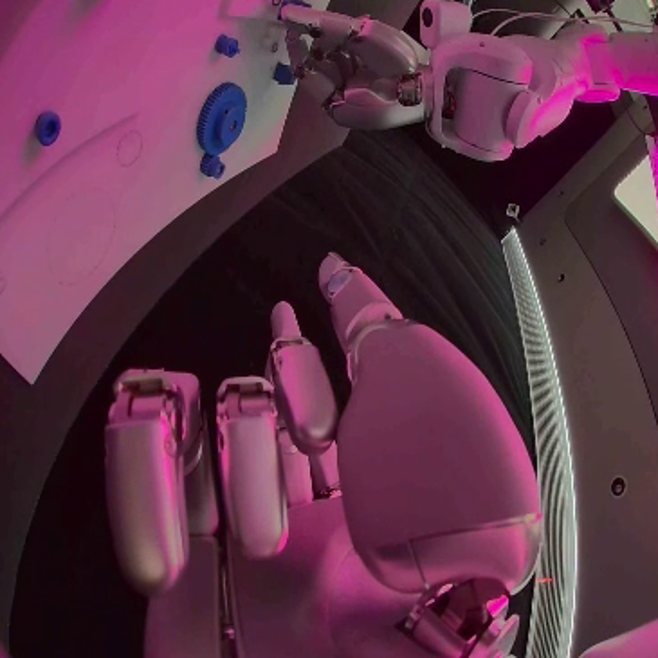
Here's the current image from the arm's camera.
**Question:** How far is the surface at 388,249 from where the picture was taken?
A: 104.6cm B: 40.1cm C: 168.9cm D: 64.8cm
**Answer:** A

**Question:** I want to know how far the surface at 428,219 is from the camera.
A: 488.8cm B: 141.8cm C: 907.4cm D: 263.3cm
**Answer:** B

**Question:** Camera-to-surface at 197,116 range?
A: 17.4cm B: 35.2cm
**Answer:** A

**Question:** The surface at 374,164 is how far from the camera?
A: 212.7cm B: 135.5cm
**Answer:** B

**Question:** What distance is the surface at 415,283 from the camera at?
A: 153.8cm B: 104.5cm
**Answer:** B

**Question:** Tell me how far into the scene the surface at 201,163 sits, measured from the camera.
A: 14.0cm B: 21.8cm
**Answer:** B

**Question:** Range to the surface at 401,231?
A: 117.2cm B: 69.3cm C: 24.2cm D: 40.9cm
**Answer:** A

